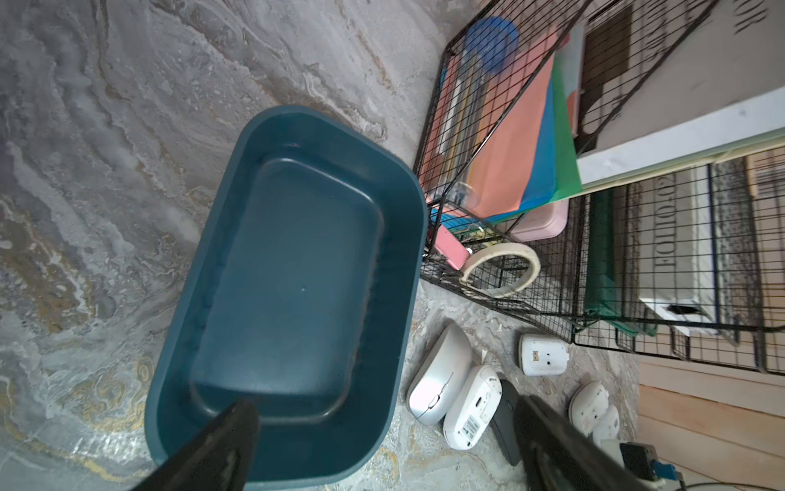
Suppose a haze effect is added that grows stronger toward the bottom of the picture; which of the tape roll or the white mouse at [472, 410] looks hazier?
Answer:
the white mouse
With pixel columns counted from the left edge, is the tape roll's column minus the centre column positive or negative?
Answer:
positive
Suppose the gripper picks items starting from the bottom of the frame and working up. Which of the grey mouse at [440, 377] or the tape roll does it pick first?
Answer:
the grey mouse
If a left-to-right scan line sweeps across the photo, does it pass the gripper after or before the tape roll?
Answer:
before
